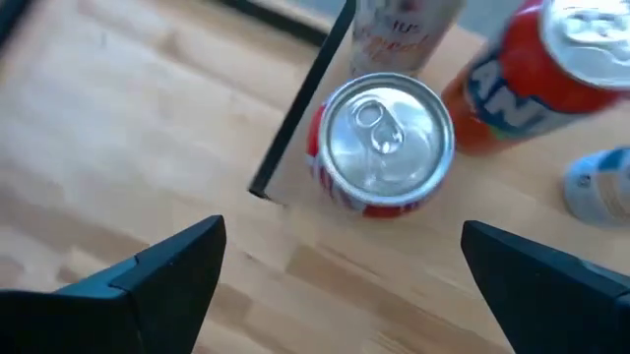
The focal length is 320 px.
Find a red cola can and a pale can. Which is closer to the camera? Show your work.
Red cola can: pixel (381, 138), depth ≈ 13.0 cm
Pale can: pixel (401, 26), depth ≈ 16.2 cm
Compare the depths: 13.0 < 16.2
Closer: red cola can
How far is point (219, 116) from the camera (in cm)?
41.5
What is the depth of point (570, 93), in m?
0.141
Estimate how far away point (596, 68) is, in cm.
13.4
